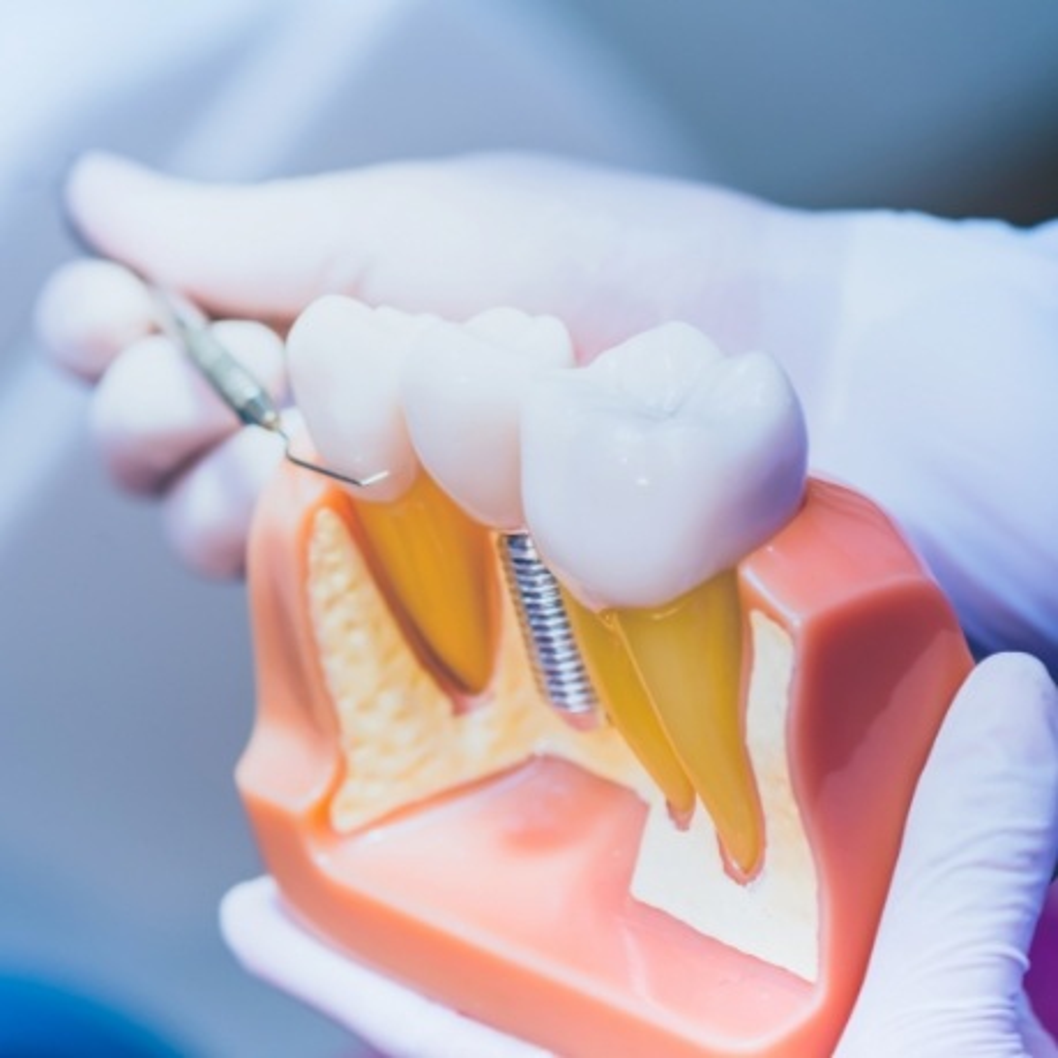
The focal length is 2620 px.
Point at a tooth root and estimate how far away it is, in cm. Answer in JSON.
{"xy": [701, 704], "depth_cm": 32.6}
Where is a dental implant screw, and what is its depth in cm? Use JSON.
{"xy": [547, 632], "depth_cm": 35.7}
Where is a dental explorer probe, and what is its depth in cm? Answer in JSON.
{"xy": [236, 379], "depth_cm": 39.7}
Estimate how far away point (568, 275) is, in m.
0.394
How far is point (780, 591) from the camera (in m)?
0.312
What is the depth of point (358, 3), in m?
0.434
